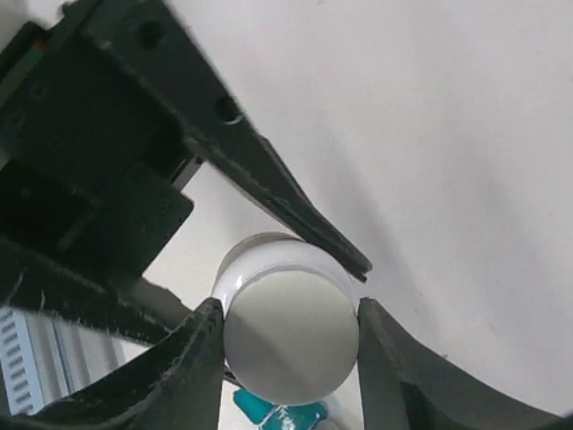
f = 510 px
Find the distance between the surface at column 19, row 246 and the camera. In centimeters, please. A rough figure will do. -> Its depth is about 14 cm.
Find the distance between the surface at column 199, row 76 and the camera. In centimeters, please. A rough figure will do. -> Its depth is about 16 cm.
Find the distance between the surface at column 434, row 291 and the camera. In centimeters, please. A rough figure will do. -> Its depth is about 35 cm.
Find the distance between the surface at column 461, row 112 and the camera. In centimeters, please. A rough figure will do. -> Its depth is about 37 cm.
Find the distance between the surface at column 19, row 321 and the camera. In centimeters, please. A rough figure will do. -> Its depth is about 46 cm.
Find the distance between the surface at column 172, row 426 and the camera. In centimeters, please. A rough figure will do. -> Its depth is about 8 cm.
